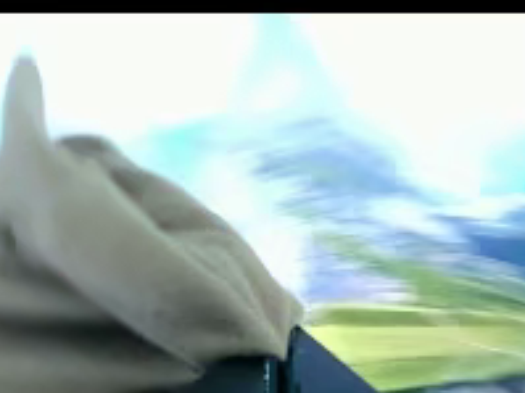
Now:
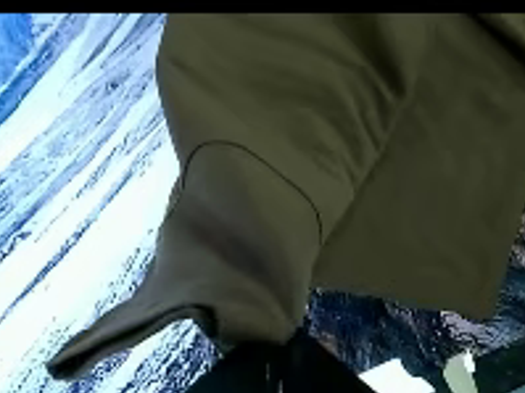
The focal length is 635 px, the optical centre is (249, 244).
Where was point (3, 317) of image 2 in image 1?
out of view
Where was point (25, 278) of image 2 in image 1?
out of view
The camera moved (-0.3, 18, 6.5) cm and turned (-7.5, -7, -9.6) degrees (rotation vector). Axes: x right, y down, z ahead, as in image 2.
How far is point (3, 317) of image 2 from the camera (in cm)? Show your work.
Same point in image 1: out of view, so can't triangulate
Depth ≈ 38.0 cm
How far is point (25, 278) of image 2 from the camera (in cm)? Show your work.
Same point in image 1: out of view, so can't triangulate
Depth ≈ 38.8 cm
